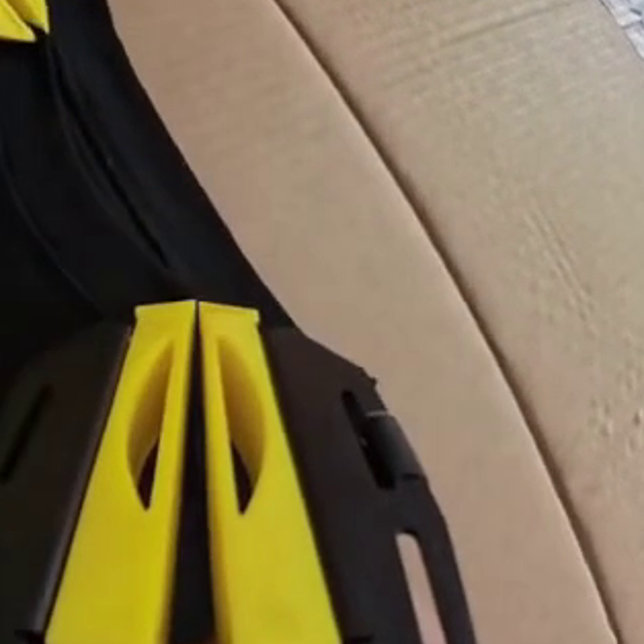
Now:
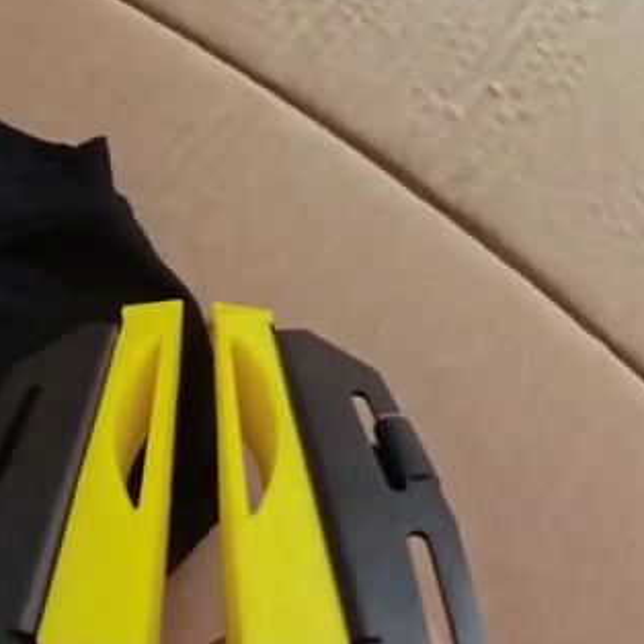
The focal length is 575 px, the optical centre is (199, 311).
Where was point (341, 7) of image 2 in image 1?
[568, 293]
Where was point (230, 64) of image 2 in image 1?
[476, 318]
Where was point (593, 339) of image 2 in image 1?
[613, 632]
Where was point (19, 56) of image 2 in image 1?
[302, 213]
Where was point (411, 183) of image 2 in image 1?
[558, 481]
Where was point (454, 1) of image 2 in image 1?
[640, 317]
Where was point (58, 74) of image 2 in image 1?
[335, 257]
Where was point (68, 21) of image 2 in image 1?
[356, 196]
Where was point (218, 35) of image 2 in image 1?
[475, 282]
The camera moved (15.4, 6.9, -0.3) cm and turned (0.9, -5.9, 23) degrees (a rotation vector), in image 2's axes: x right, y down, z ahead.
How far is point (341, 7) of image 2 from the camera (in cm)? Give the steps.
Match in image 1: (568, 293)
Lens distortion: too large to triangulate
Depth ≈ 29.0 cm
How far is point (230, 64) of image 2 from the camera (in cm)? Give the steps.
Match in image 1: (476, 318)
Lens distortion: too large to triangulate
Depth ≈ 28.1 cm
